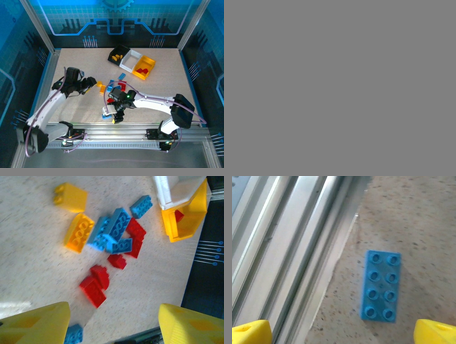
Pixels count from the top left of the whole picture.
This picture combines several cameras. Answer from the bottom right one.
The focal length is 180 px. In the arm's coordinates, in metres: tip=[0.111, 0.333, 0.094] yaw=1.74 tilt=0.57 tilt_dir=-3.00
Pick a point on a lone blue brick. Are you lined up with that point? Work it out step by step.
Lone blue brick: at (380, 286)
Going straight down, the gripper lands at: (340, 306)
Error right in the picture ≈ 0.036 m
Error up in the picture ≈ 0.020 m
Picture right, in the arm's axes = (cos(yaw), sin(yaw)) = (cos(1.74), sin(1.74)) = (-0.168, 0.986)
Picture up, in the arm's axes = (-sin(yaw), cos(yaw)) = (-0.986, -0.168)
Move = error right × picture right + error up × picture up = 0.036 × (-0.168, 0.986) + 0.020 × (-0.986, -0.168) = (-0.026, 0.032) m
New position = tip + move = (0.111, 0.333) + (-0.026, 0.032) = (0.085, 0.365) m
Length of the move = √((-0.026)² + 0.032²) = 0.041 m
Lined up (within 0.02 m)? 0.041 ≥ 0.02, so no
